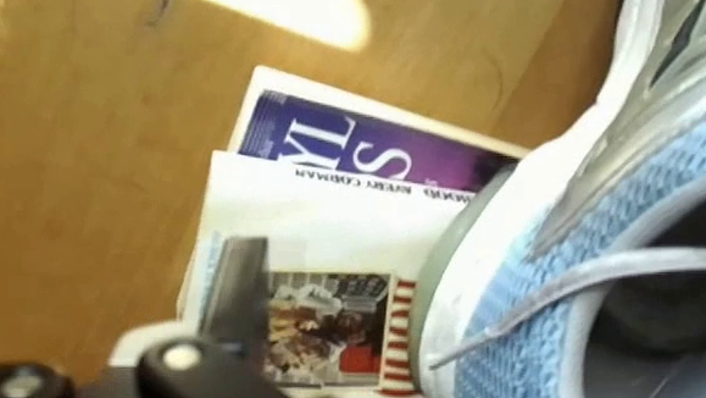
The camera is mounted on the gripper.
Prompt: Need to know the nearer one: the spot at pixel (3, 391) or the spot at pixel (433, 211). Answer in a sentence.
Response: In this photo, of the spot at pixel (3, 391) and the spot at pixel (433, 211), the one closer to the camera is the spot at pixel (3, 391).

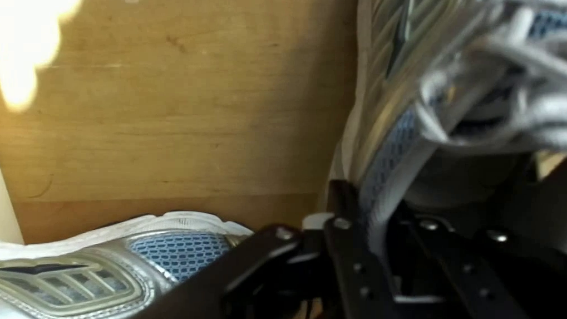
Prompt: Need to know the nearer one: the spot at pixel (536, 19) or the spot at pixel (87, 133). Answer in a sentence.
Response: In this photo, of the spot at pixel (536, 19) and the spot at pixel (87, 133), the one closer to the camera is the spot at pixel (536, 19).

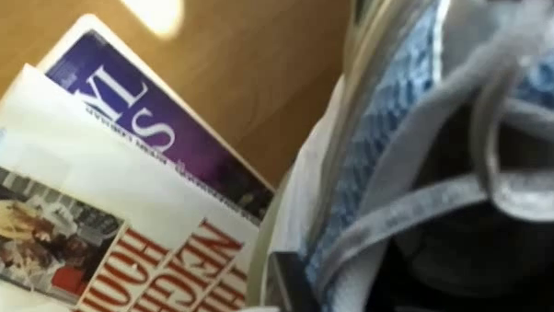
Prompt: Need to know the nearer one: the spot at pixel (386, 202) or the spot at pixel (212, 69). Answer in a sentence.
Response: In this photo, of the spot at pixel (386, 202) and the spot at pixel (212, 69), the one closer to the camera is the spot at pixel (386, 202).

